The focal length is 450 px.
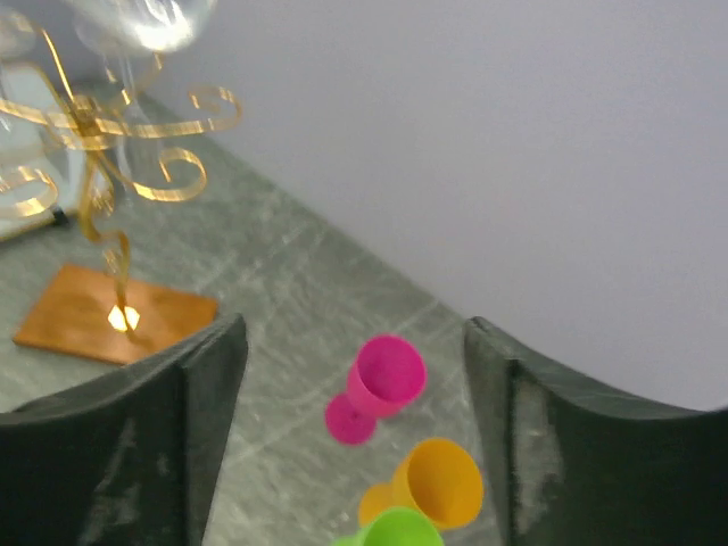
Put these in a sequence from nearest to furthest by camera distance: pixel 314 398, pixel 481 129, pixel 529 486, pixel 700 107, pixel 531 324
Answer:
1. pixel 529 486
2. pixel 700 107
3. pixel 481 129
4. pixel 314 398
5. pixel 531 324

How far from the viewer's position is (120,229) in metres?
0.69

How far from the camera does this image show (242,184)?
0.82 metres

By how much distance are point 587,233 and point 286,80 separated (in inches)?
19.63

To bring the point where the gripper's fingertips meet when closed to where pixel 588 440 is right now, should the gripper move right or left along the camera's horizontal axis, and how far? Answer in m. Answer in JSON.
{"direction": "right", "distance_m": 0.036}

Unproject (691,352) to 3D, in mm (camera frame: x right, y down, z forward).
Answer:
(426, 110, 592)

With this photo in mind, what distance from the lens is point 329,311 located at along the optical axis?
715 mm

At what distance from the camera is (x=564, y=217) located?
0.58 meters

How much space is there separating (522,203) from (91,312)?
0.59 meters

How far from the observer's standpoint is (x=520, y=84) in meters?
0.52

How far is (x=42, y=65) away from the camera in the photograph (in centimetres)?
78.8

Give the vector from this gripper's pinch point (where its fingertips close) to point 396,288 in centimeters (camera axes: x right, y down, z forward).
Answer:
(4.5, 1.6, 63.8)

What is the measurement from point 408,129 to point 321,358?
1.166 ft

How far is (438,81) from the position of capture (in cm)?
57.1

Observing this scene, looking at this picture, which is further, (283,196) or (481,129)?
(283,196)

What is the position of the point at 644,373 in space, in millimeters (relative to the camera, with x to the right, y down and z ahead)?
(402, 154, 655)

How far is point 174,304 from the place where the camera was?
2.030ft

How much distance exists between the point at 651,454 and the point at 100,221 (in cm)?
78.1

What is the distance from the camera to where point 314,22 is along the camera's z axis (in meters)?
0.61

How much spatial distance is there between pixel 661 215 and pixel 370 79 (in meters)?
0.41

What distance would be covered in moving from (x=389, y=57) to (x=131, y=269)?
473 millimetres

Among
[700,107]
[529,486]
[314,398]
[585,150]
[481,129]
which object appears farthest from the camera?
[314,398]

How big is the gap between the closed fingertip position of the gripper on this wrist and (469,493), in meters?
0.39

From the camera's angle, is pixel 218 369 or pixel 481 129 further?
pixel 481 129

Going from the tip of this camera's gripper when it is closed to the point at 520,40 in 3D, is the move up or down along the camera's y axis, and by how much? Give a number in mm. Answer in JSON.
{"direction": "up", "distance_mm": 272}

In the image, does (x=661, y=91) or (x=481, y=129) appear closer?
(x=661, y=91)

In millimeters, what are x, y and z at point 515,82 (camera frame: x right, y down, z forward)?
(168, -220, 521)
